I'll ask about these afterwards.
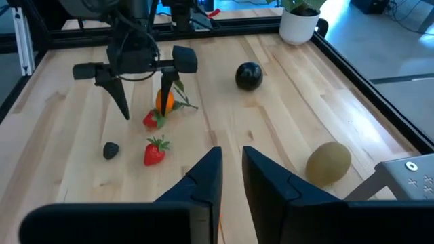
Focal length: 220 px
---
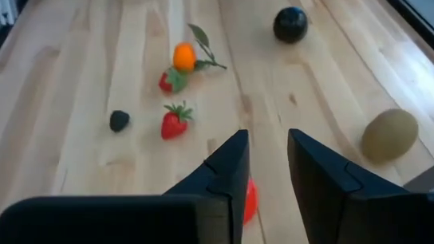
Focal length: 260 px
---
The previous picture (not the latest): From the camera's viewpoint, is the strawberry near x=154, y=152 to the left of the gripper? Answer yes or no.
yes
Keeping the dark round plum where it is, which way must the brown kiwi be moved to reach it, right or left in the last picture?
left
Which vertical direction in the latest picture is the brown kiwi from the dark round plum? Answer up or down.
down
